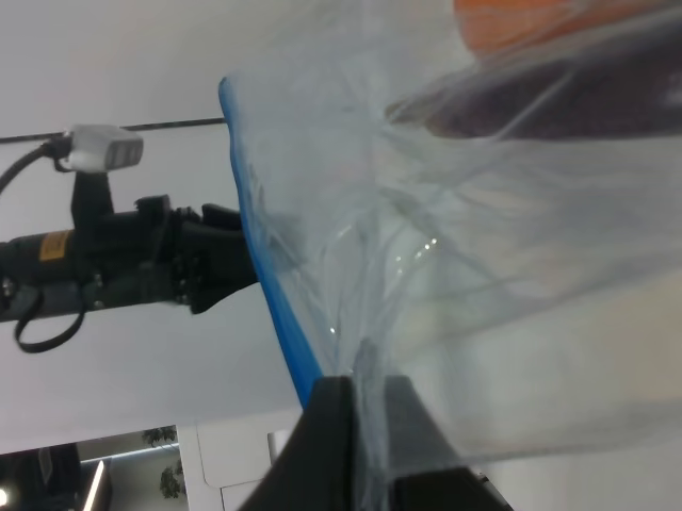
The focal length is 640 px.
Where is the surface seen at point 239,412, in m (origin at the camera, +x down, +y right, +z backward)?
(0.180, -0.117, -0.759)

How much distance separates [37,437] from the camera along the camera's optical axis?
726 mm

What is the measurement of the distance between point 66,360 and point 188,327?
0.437 ft

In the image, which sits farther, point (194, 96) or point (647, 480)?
point (194, 96)

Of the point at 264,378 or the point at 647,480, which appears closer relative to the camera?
the point at 647,480

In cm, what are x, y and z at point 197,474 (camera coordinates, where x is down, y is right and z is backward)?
(43.0, -28.1, -129.4)

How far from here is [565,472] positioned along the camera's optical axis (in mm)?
436

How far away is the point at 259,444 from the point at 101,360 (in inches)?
25.43

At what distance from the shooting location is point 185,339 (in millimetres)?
720

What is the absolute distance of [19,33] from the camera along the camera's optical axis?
0.592 m

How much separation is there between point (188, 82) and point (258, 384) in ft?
1.135

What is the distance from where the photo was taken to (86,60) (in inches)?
23.91

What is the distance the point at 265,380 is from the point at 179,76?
13.77 inches

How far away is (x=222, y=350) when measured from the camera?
73.1cm

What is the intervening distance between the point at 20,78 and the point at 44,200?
0.117m

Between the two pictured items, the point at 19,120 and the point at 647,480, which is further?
the point at 19,120

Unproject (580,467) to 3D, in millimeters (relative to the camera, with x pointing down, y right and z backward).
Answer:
(134, 156, -418)

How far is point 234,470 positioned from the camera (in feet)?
4.271

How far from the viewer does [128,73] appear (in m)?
0.617

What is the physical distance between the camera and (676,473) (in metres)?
0.334

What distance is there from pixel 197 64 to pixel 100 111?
10.3cm
